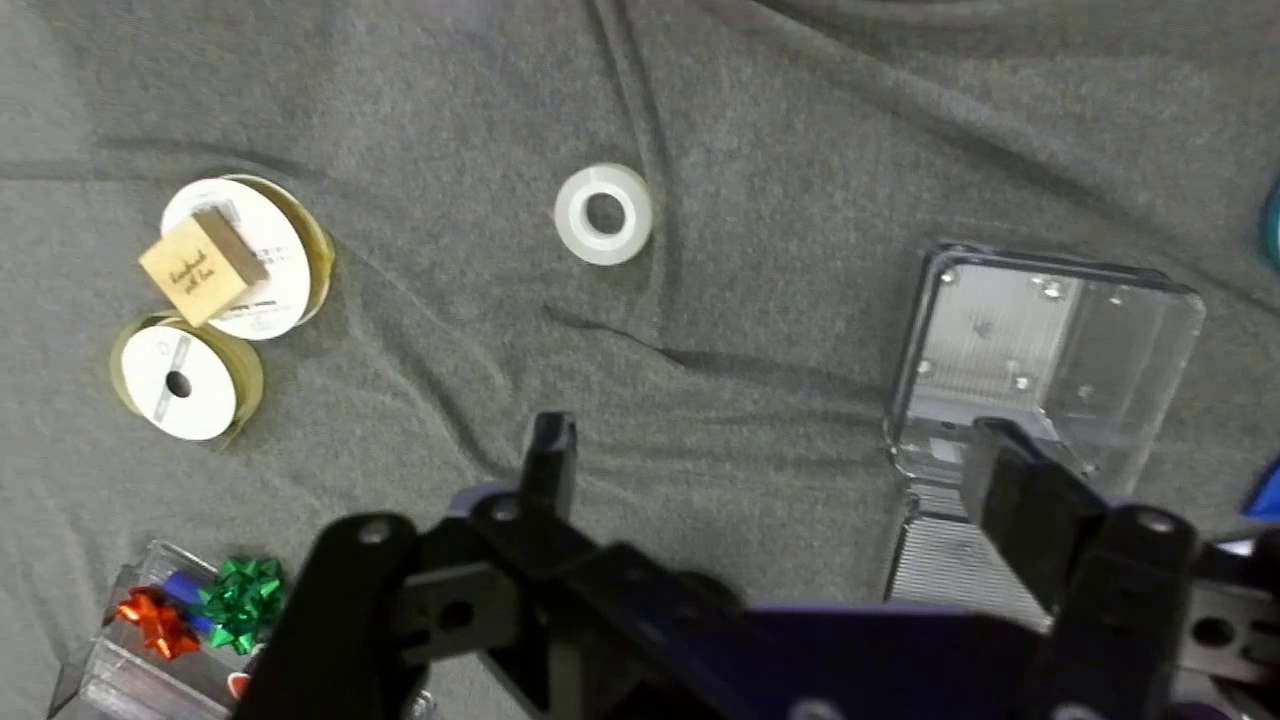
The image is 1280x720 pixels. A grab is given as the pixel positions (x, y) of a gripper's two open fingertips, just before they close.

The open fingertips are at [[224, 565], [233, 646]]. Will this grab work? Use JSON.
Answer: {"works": true}

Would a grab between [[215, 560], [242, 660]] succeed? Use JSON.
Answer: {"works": true}

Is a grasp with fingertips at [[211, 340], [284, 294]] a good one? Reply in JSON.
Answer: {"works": false, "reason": "slips"}

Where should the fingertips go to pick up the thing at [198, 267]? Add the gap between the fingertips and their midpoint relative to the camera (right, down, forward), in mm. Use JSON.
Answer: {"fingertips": [[171, 309], [257, 233]], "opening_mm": 89, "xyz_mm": [-264, -57, 456]}

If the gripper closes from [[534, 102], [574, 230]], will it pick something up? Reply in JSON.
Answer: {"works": false, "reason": "finger_hits_object"}

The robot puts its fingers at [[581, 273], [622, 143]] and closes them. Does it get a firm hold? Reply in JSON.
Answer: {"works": true}

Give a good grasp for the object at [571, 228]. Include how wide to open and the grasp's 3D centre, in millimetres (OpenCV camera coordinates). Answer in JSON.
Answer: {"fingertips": [[577, 281], [649, 144]], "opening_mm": 89, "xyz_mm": [-15, -84, 414]}

